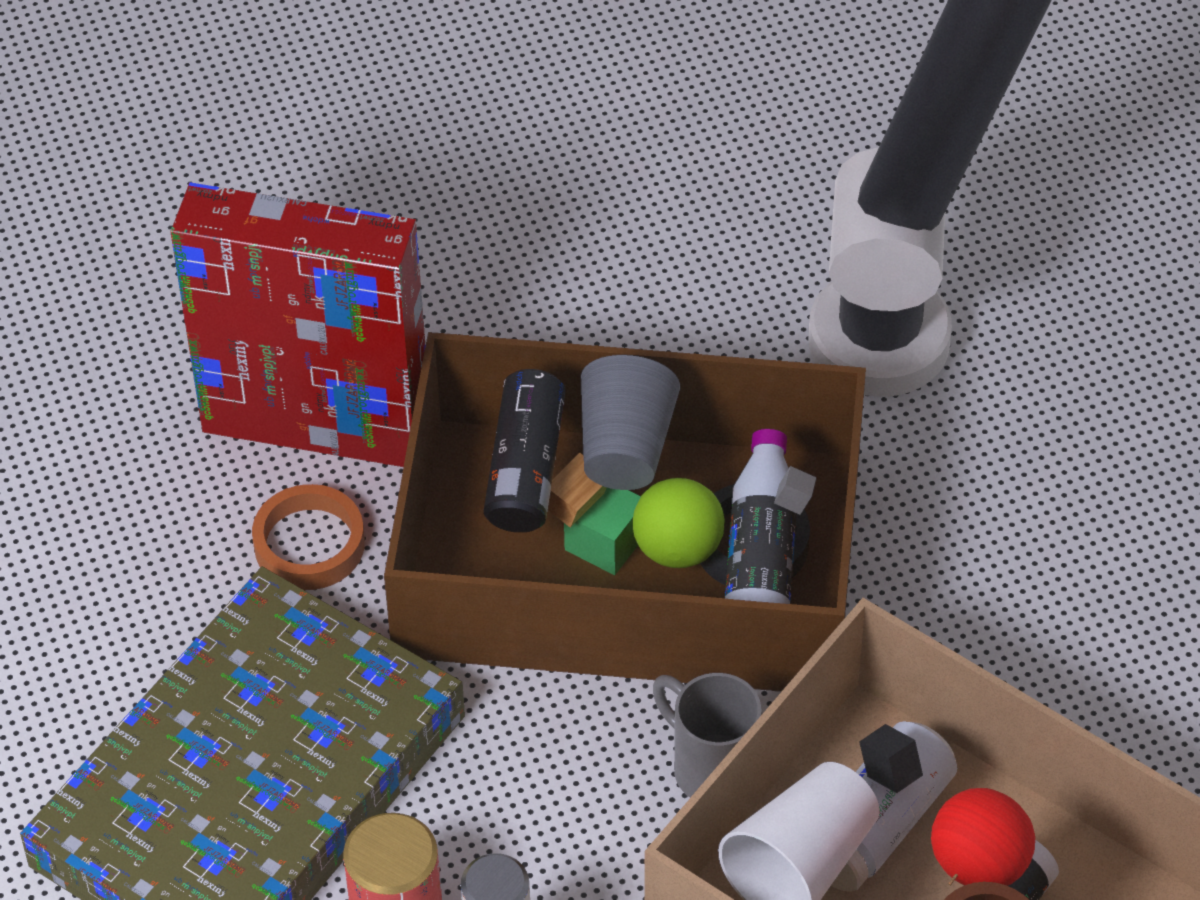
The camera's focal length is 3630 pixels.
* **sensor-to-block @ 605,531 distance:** 3.1m
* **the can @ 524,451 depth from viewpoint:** 3.0m
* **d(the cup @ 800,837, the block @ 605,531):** 0.4m
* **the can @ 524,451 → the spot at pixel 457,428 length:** 0.2m
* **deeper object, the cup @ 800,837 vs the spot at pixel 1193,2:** The spot at pixel 1193,2
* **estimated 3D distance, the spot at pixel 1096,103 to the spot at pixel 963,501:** 0.5m
